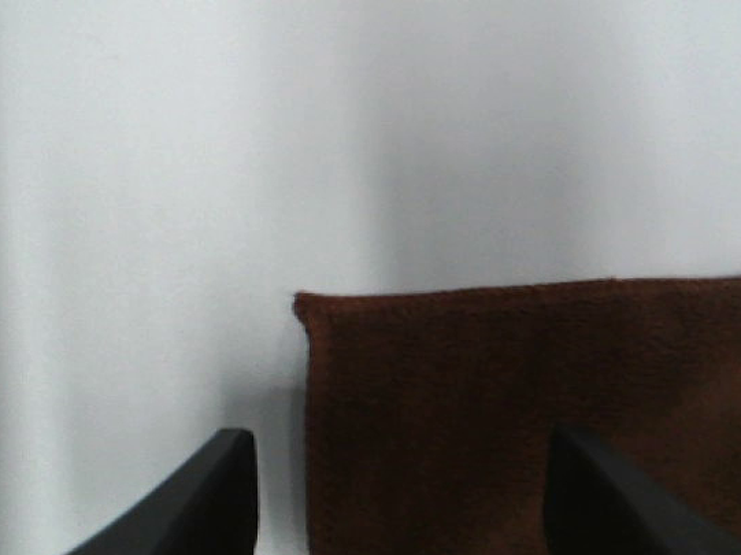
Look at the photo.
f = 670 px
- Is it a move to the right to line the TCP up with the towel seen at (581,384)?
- Yes
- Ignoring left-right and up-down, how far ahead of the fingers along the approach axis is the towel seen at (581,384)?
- Looks like 1.4 in.
